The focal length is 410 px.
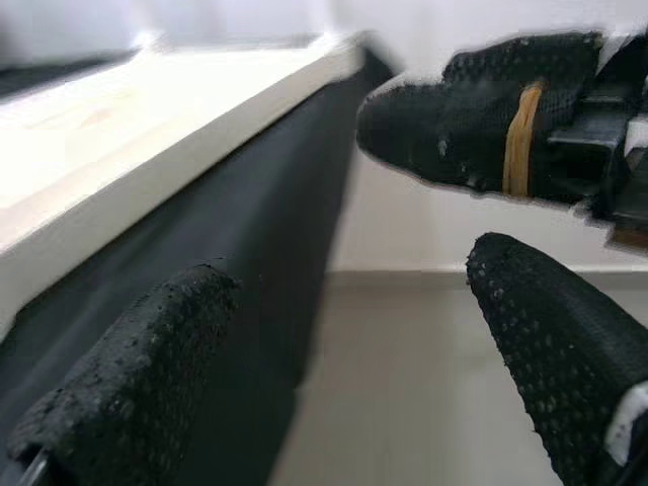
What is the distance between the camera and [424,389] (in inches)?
32.71

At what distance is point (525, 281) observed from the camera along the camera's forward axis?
80mm

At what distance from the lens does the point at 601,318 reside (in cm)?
6.5

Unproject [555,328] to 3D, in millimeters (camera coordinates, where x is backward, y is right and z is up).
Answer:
(-69, 39, -15)

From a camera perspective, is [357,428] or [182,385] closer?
[182,385]

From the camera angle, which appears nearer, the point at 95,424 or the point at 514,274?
the point at 95,424

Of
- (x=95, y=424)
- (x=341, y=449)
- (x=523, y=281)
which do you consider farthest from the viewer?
(x=341, y=449)

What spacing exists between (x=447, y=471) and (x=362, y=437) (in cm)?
16.7

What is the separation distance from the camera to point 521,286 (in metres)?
0.080

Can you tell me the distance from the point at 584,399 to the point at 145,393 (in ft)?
0.220

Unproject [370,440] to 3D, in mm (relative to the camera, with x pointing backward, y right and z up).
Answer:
(-804, 85, -391)

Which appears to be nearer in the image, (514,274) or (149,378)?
(149,378)

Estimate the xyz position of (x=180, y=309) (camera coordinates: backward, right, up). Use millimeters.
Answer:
(-75, -27, -12)

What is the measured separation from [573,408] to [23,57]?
104.9 cm

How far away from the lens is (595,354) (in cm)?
6.2

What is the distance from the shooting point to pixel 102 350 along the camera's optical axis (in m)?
0.064

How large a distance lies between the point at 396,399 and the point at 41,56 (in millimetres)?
997

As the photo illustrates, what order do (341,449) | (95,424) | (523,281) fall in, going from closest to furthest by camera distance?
(95,424) < (523,281) < (341,449)

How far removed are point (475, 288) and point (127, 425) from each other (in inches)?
3.00

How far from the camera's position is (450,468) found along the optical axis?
77.4 centimetres

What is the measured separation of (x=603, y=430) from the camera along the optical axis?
0.060 m

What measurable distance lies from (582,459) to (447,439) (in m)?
0.837

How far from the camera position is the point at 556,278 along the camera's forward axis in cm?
7.6
